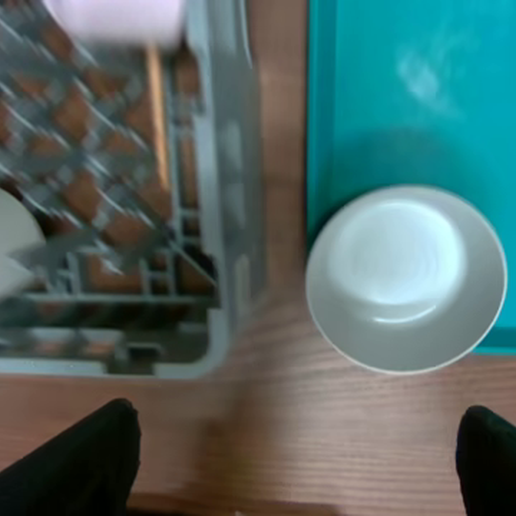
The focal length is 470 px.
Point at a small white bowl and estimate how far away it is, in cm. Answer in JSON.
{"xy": [407, 277], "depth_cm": 32.6}
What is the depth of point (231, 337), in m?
0.245
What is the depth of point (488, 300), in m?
0.286
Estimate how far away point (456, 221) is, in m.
0.291
